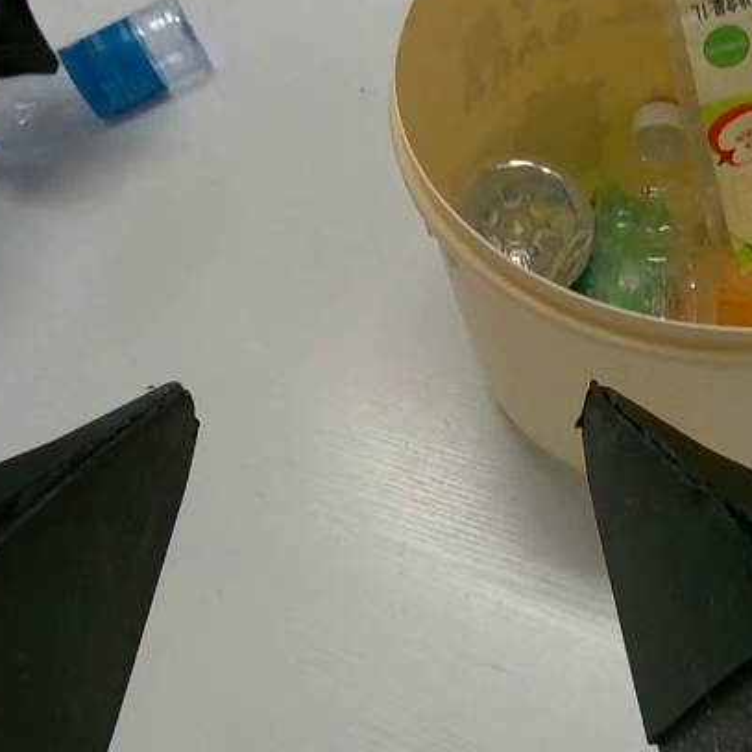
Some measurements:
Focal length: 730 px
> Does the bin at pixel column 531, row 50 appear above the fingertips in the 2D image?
Yes.
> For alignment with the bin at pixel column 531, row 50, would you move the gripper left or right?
I'm going with right.
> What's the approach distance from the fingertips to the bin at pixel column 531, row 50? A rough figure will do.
It's 27 cm.
